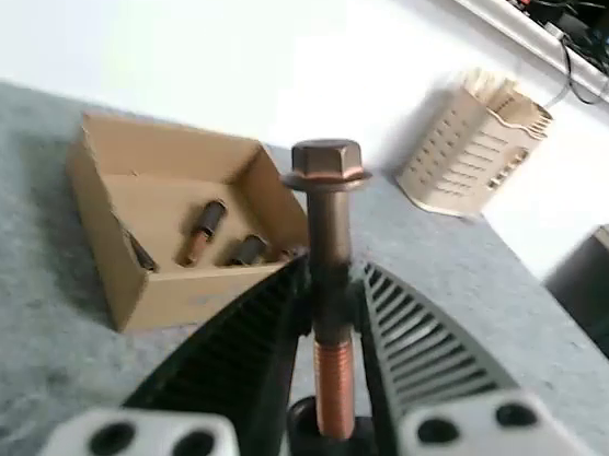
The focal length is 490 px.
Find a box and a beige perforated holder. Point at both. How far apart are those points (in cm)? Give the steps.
Box: pixel (145, 177), depth ≈ 41.0 cm
Beige perforated holder: pixel (475, 144), depth ≈ 66.5 cm
Offset in the image plane ≈ 34.5 cm
Depth offset = 66.5 - 41.0 = 25.5 cm
Total distance = √(offset in the image plane² + depth offset²) = √(34.5² + 25.5²) = 42.9 cm
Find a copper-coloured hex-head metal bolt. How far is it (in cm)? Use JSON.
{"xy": [328, 166], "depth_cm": 10.8}
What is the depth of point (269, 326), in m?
0.100
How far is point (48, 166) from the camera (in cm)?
36.6
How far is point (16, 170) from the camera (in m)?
0.346
